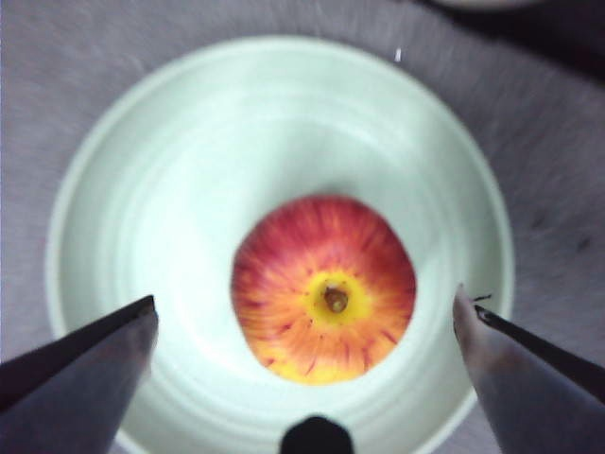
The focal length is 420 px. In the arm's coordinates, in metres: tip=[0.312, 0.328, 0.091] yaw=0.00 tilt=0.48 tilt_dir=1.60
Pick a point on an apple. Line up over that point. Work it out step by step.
Apple: at (325, 288)
Going straight down, the gripper lands at: (309, 305)
Gap right in the image ~ 0.005 m
Gap up in the image ~ 0.006 m
Image right, in the arm's axes = (cos(yaw), sin(yaw)) = (cos(0.00), sin(0.00)) = (1.000, 0.000)
Image up, in the arm's axes = (-sin(yaw), cos(yaw)) = (0.000, 1.000)
Move = gap right * image right + gap up * image up = 0.005 * (1.000, 0.000) + 0.006 * (0.000, 1.000) = (0.005, 0.006) m
New position = tip + move = (0.312, 0.328) + (0.005, 0.006) = (0.317, 0.334) m
Distance to move = sqrt(0.005**2 + 0.006**2) = 0.008 m
Lined up before moving (within 0.02 m)? 0.008 < 0.02, so yes
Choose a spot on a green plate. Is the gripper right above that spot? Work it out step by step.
Green plate: at (189, 170)
Going straight down, the gripper lands at: (309, 305)
Gap right in the image ~ -0.060 m
Gap up in the image ~ 0.060 m
Image right, in the arm's axes = (cos(yaw), sin(yaw)) = (cos(0.00), sin(0.00)) = (1.000, 0.000)
Image up, in the arm's axes = (-sin(yaw), cos(yaw)) = (0.000, 1.000)
Move = gap right * image right + gap up * image up = -0.060 * (1.000, 0.000) + 0.060 * (0.000, 1.000) = (-0.060, 0.060) m
New position = tip + move = (0.312, 0.328) + (-0.060, 0.060) = (0.252, 0.388) m
Distance to move = sqrt((-0.060)**2 + 0.060**2) = 0.085 m
Lined up (within 0.02 m)? 0.085 >= 0.02, so no
